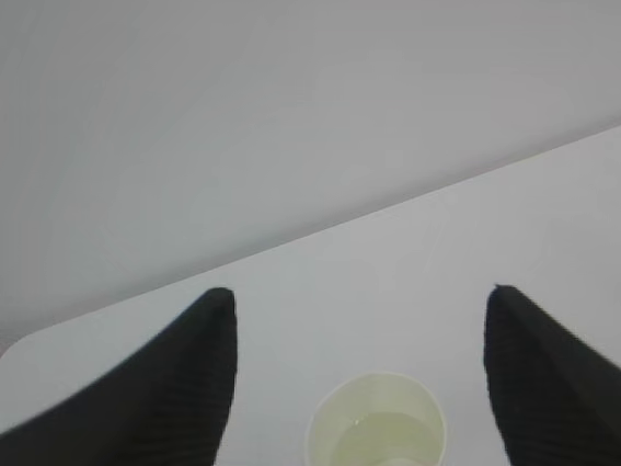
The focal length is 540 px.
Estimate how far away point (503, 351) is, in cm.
10.7
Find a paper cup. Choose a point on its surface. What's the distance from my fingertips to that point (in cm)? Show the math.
Where the fingertips would meet: at (360, 327), depth ≈ 12.0 cm
Paper cup: at (377, 422), depth ≈ 31.0 cm
Ahead = object depth - fingertip depth = 31.0 - 12.0 = 19.0 cm
Right of the fingertips ≈ 1.3 cm
Down from the fingertips ≈ 10.4 cm
Distance = √(ahead² + right² + down²) = √(19.0² + 1.3² + 10.4²) = 21.7 cm
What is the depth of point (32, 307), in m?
0.559
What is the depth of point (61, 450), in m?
0.063
